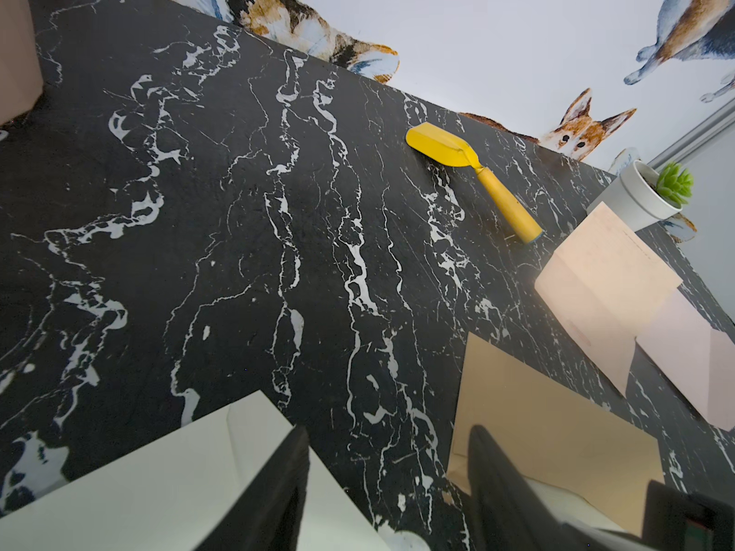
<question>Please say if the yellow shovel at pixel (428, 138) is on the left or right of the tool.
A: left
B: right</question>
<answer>B: right</answer>
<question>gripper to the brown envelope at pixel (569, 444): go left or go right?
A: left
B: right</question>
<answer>B: right</answer>
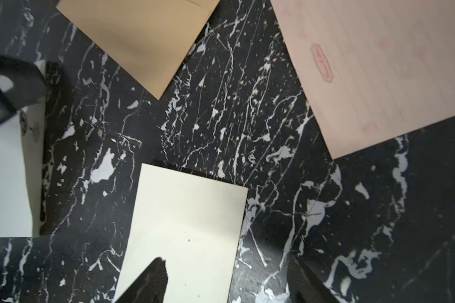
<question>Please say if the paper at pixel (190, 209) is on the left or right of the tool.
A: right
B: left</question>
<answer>B: left</answer>
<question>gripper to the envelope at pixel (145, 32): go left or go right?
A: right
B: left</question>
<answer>B: left</answer>
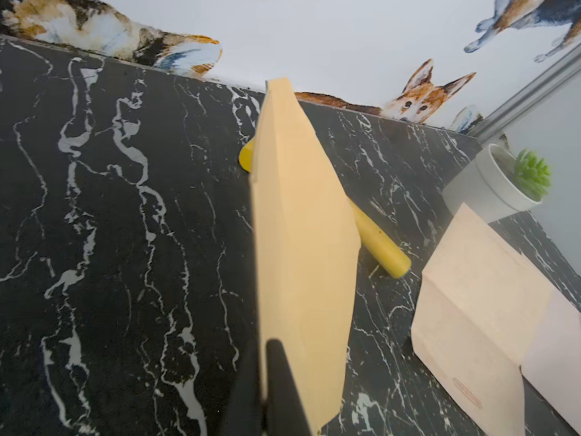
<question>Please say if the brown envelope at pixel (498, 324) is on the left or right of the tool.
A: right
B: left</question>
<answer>A: right</answer>
